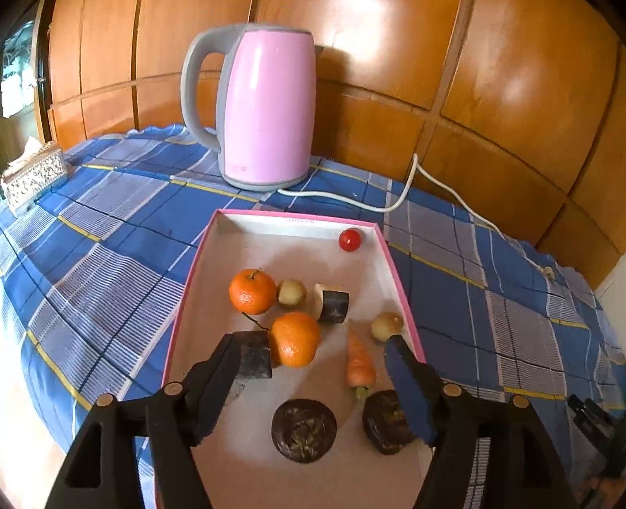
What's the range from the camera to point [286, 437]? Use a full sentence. In this image, the depth of point [286, 437] is roughly 12.5 centimetres.
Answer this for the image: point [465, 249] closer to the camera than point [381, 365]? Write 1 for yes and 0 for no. 0
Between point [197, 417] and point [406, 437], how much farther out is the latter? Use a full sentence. Along the optical axis, point [406, 437] lies beyond point [197, 417] by 7.2 centimetres.
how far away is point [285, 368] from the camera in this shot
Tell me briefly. The distance from the camera to point [285, 368] is 18.2 centimetres.
